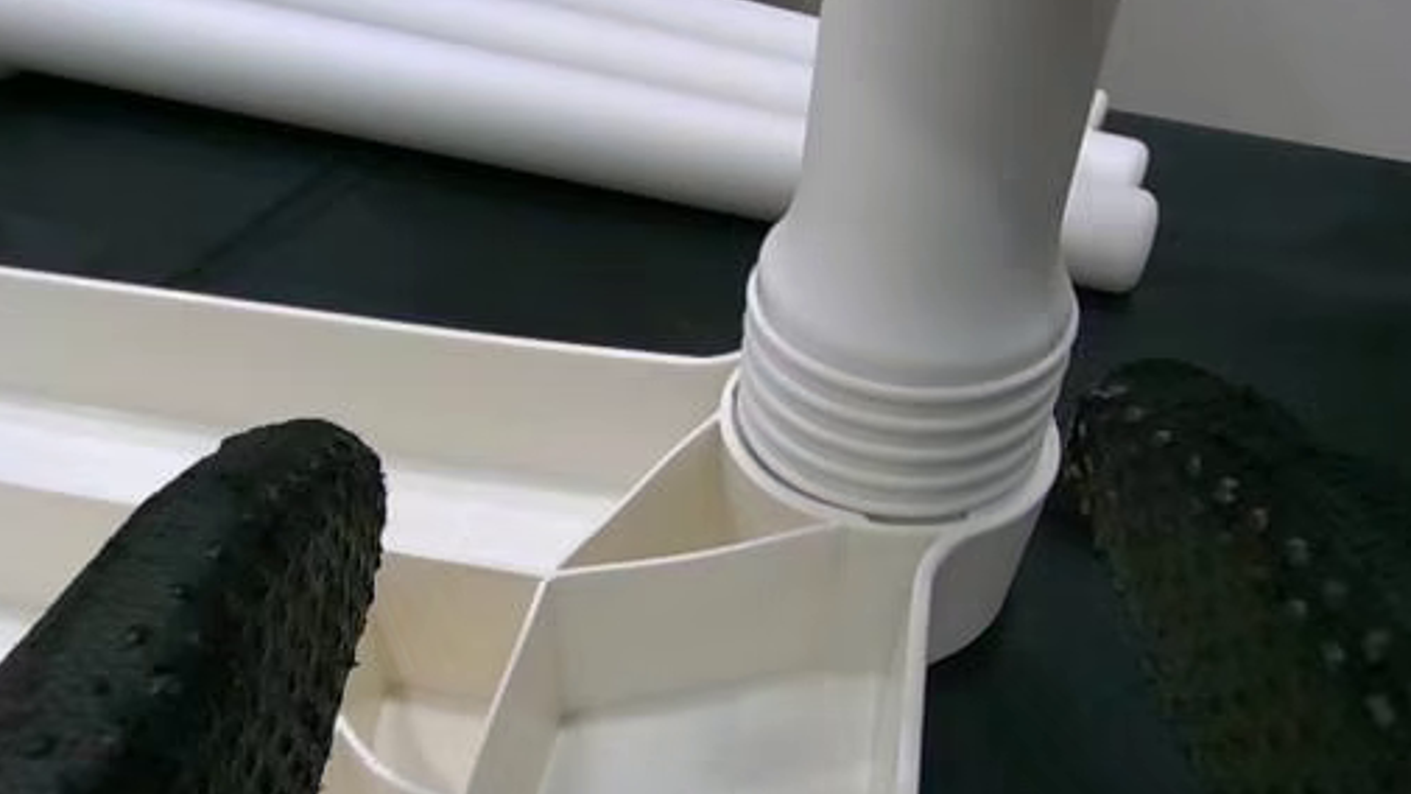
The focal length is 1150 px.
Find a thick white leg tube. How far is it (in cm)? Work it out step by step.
Position in the image: (909, 322)
Opposite edges: (818, 90), (1078, 140)
Apparent span = √((1078 - 818)² + (140 - 90)²) = 265 px
Real span ≈ 3.4 cm
Depth = focal length × real span / apparent span = 1150 × 3.4 / 265 = 14.8 cm
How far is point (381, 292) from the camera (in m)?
0.280
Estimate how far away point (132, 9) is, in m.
0.332
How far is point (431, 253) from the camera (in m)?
0.295
